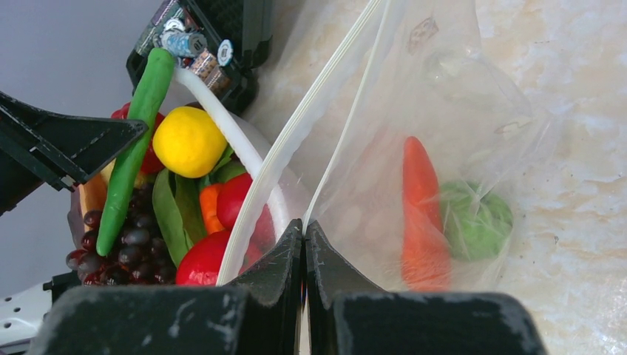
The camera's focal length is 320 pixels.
### The camera defines the axes x right, y down, z forward. What's the position of the yellow lemon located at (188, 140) relative to it in meters?
(-0.131, -0.041, 0.333)

### In meters, what is the displacement from the camera's optical center to the long green pod? Use the axes x right, y down, z forward.
(-0.177, -0.104, 0.351)

